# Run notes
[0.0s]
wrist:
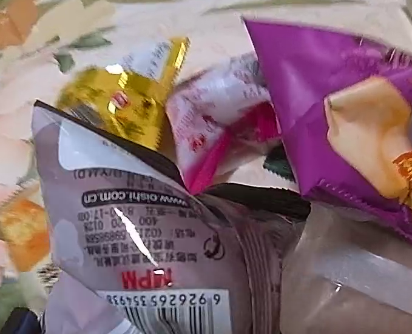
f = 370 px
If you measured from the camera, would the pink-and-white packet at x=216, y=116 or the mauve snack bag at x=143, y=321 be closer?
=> the mauve snack bag
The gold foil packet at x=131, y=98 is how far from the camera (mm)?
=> roughly 209 mm
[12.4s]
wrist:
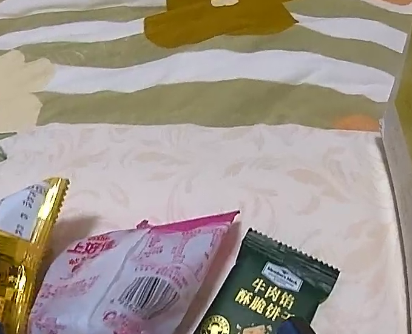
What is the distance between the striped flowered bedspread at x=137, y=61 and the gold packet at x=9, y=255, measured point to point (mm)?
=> roughly 461 mm
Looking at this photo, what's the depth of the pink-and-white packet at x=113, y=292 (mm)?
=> roughly 129 mm
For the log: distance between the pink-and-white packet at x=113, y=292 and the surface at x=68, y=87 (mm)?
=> roughly 494 mm
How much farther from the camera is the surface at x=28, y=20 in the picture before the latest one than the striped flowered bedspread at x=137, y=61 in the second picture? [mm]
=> 159 mm
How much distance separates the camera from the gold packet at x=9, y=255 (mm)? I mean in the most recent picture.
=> roughly 150 mm
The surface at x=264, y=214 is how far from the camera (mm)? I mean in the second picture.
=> roughly 202 mm
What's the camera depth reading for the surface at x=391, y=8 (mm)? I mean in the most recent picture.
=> roughly 609 mm
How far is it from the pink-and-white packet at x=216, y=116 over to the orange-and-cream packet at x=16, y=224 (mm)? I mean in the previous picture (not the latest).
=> roughly 118 mm
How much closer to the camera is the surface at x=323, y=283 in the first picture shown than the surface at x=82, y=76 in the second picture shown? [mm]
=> 412 mm
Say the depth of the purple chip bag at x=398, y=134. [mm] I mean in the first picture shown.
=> roughly 132 mm
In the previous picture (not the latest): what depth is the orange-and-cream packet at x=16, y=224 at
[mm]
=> roughly 171 mm
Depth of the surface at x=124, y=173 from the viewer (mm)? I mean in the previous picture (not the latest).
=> roughly 81 mm
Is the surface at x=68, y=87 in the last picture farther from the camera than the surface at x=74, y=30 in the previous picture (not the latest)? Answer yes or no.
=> no
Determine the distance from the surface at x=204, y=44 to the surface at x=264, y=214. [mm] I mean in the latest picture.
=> roughly 410 mm
